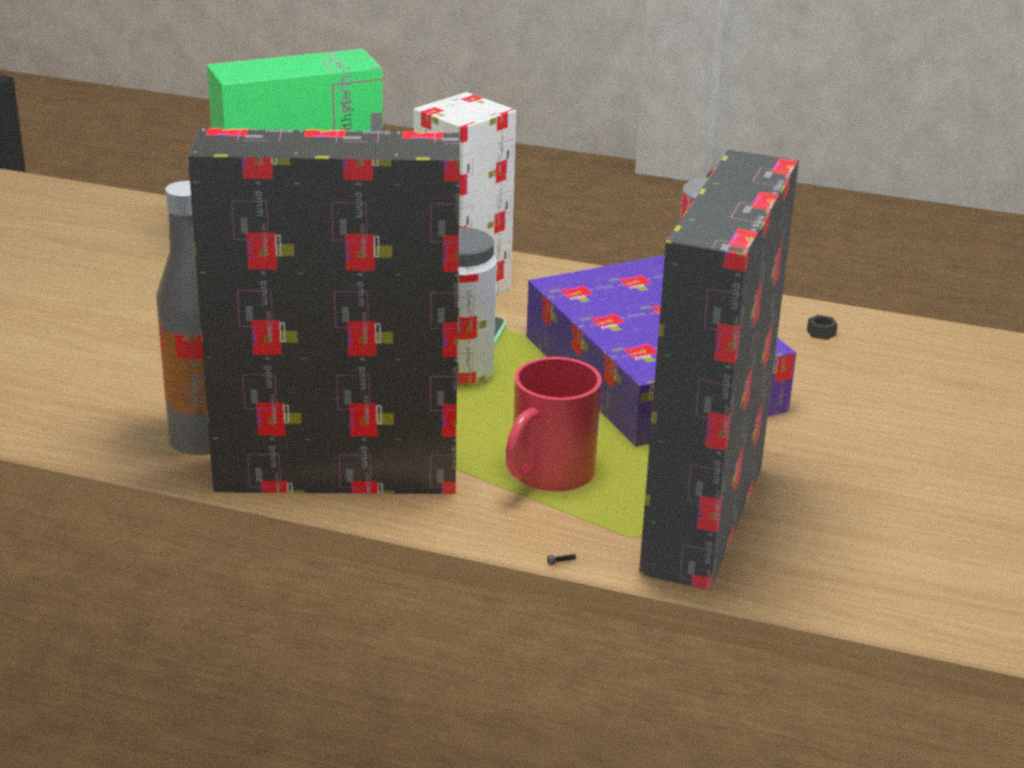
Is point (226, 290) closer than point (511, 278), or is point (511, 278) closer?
point (226, 290)

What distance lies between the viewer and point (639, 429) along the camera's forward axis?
1.398m

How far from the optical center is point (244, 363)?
4.159 feet

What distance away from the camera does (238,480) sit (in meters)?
1.321

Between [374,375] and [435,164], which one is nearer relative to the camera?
[435,164]

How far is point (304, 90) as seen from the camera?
1.603m

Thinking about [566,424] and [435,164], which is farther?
[566,424]

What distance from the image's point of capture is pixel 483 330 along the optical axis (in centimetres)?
146.2

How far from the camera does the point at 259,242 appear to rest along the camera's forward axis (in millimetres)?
1217

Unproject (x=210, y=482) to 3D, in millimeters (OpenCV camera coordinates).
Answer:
(-249, 81, 1341)

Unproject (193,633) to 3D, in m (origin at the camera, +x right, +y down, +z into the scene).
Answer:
(-0.519, 0.406, 2.644)

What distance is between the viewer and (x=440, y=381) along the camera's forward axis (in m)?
1.281

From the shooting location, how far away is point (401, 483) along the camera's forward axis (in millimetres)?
1327

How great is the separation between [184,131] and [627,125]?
4.107ft

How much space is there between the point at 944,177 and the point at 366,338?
328.9 centimetres

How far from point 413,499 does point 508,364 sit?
0.244 m

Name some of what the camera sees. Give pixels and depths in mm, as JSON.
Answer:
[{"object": "mug", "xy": [554, 426], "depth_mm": 1311}, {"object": "nut", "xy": [822, 327], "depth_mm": 1585}]

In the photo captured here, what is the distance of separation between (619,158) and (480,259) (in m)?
3.142
